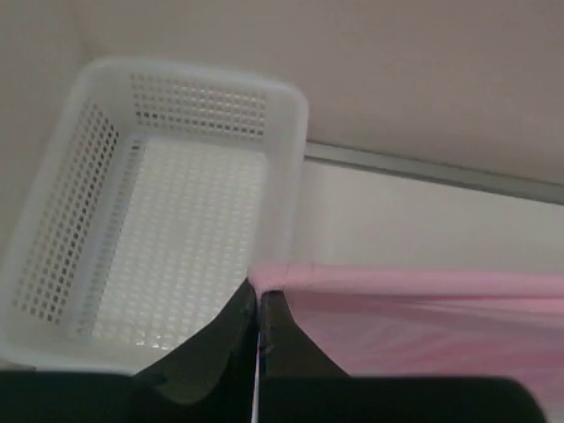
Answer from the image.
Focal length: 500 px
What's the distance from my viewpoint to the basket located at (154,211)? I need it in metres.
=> Approx. 0.607 m
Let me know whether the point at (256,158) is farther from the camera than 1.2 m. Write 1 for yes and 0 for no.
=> 0
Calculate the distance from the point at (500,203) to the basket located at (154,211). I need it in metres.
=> Approx. 0.449 m
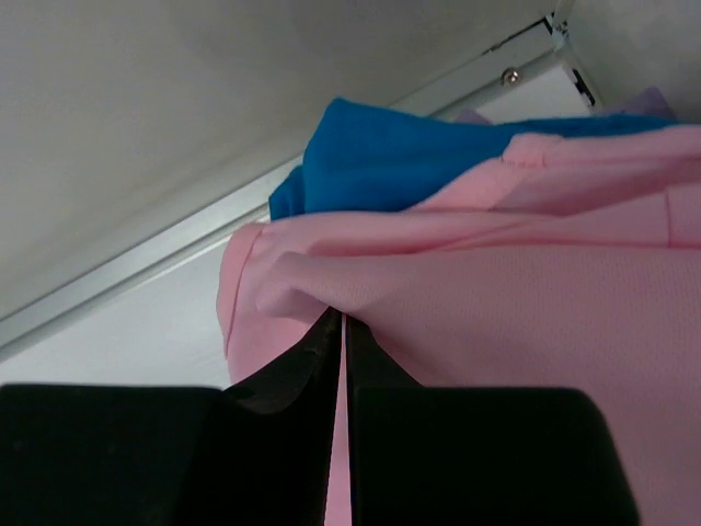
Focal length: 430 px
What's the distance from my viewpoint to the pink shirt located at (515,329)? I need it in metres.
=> Approx. 0.115 m
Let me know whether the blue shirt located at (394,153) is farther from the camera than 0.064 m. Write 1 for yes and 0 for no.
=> 1
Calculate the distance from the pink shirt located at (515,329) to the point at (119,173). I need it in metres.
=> Approx. 0.239 m
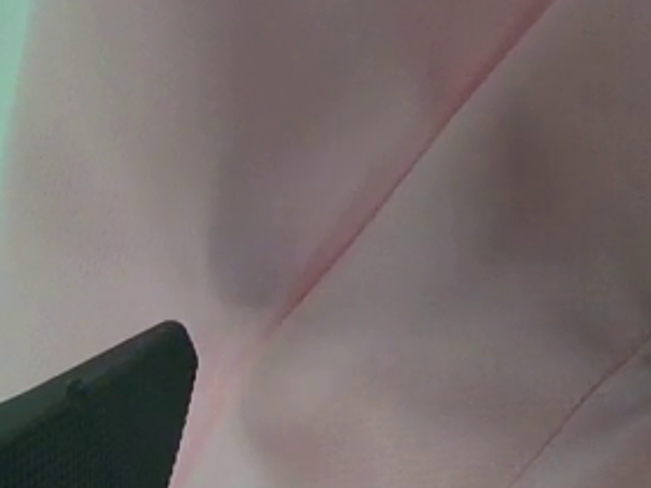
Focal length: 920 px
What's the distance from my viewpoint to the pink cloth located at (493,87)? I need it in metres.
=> Approx. 0.129 m
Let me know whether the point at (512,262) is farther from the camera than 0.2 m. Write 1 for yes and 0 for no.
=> 0
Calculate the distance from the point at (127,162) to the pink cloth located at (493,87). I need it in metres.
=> Approx. 0.064 m
